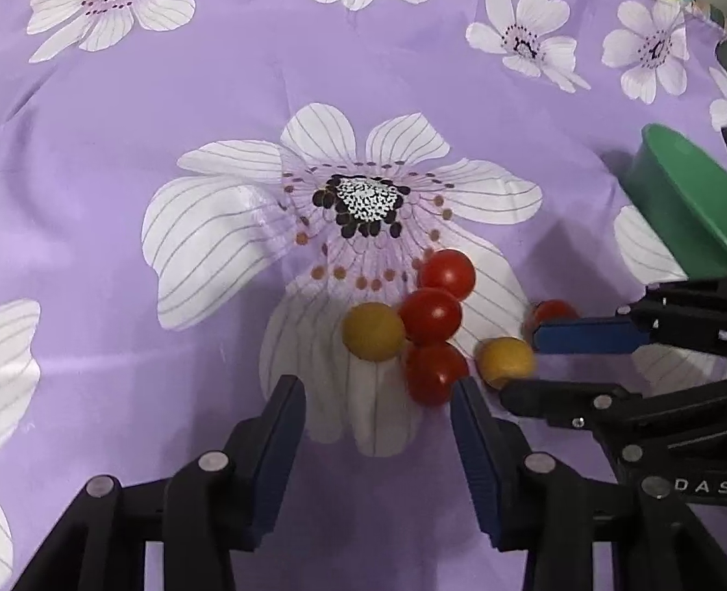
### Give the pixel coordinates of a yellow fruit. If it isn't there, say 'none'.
505,361

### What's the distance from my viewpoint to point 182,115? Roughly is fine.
10 in

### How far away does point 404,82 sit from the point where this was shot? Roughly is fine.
13 in

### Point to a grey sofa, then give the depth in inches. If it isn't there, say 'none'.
none

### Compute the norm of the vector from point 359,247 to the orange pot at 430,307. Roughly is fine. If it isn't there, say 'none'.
none

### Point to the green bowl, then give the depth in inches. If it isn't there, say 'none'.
689,199, 8 in

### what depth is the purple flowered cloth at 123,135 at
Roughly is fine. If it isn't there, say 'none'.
9 in

